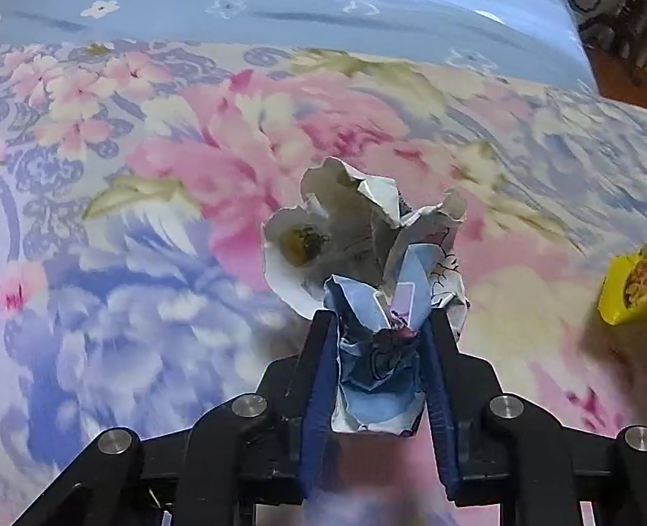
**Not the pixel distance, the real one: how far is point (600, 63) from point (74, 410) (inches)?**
88.4 inches

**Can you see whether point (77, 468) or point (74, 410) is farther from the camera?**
point (74, 410)

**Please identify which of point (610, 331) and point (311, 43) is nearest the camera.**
point (610, 331)

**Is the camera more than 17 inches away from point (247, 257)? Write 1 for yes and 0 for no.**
0

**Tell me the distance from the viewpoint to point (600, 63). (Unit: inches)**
64.8 inches

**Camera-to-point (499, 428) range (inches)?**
2.9 inches

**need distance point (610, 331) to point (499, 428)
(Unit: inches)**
5.6 inches

